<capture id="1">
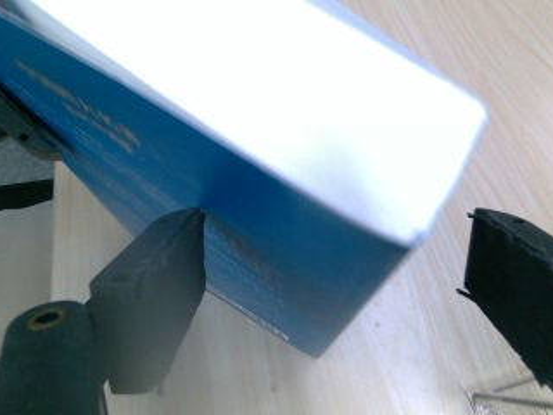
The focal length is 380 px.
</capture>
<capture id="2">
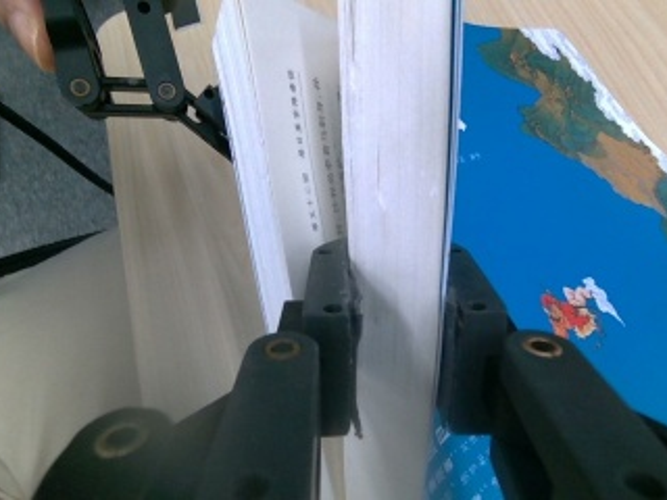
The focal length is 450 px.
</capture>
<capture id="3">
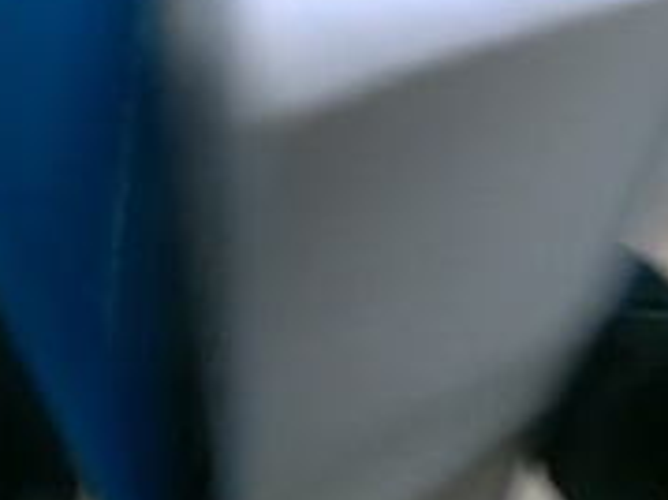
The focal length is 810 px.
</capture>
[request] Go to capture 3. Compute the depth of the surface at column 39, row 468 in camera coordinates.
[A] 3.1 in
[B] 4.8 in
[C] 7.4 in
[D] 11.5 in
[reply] [A] 3.1 in
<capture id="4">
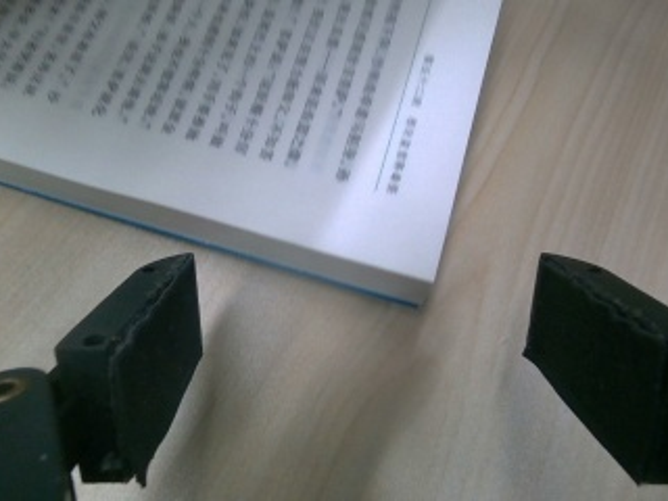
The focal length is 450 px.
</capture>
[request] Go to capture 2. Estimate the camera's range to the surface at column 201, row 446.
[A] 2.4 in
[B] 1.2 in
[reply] [A] 2.4 in
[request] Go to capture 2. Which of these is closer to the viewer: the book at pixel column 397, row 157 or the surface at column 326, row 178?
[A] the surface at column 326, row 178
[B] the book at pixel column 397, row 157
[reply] [B] the book at pixel column 397, row 157
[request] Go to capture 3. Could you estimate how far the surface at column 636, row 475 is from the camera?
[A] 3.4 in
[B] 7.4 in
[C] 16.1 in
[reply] [A] 3.4 in
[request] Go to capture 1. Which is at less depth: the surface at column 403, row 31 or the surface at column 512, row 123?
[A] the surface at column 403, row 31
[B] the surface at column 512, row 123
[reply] [B] the surface at column 512, row 123
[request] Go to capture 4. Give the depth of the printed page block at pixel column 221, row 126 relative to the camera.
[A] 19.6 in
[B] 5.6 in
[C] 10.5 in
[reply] [B] 5.6 in
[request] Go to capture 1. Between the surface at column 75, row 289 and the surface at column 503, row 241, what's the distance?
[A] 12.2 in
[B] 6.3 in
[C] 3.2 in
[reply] [A] 12.2 in
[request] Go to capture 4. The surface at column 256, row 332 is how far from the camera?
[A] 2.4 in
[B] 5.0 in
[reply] [B] 5.0 in
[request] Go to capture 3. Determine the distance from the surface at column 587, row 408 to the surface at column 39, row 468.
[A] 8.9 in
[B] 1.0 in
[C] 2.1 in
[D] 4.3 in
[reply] [C] 2.1 in
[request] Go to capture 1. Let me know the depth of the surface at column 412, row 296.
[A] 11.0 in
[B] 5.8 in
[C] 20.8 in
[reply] [A] 11.0 in
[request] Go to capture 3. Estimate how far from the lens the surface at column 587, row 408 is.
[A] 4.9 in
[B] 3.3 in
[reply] [B] 3.3 in
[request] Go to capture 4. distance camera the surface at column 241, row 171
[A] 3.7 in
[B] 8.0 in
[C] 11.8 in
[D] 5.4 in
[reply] [D] 5.4 in
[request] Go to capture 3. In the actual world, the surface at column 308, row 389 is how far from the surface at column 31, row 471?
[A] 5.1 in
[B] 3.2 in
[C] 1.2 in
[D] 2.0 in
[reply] [C] 1.2 in
